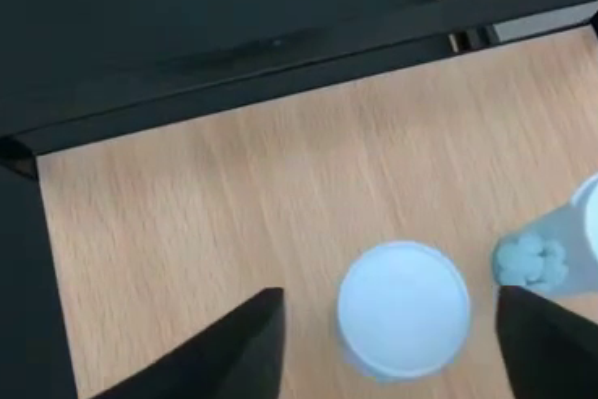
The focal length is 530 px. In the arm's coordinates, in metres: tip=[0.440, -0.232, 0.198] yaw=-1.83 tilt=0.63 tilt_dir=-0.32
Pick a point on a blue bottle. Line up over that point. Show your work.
Blue bottle: pixel (404, 308)
Going straight down, the gripper lands at: (390, 305)
Gap right in the picture ~ 0.001 m
Gap up in the picture ~ -0.002 m
Picture right, in the arm's axes = (cos(yaw), sin(yaw)) = (cos(-1.83), sin(-1.83)) = (-0.256, -0.967)
Picture up, in the arm's axes = (-sin(yaw), cos(yaw)) = (0.967, -0.256)
Move = gap right * picture right + gap up * picture up = 0.001 * (-0.256, -0.967) + (-0.002) * (0.967, -0.256) = (-0.002, 0.000) m
Target = tip + move = (0.440, -0.232) + (-0.002, 0.000) = (0.438, -0.232) m
Distance to move = sqrt((-0.002)**2 + 0.000**2) = 0.002 m
Lined up to begin with (within 0.02 m)? 0.002 < 0.02, so yes
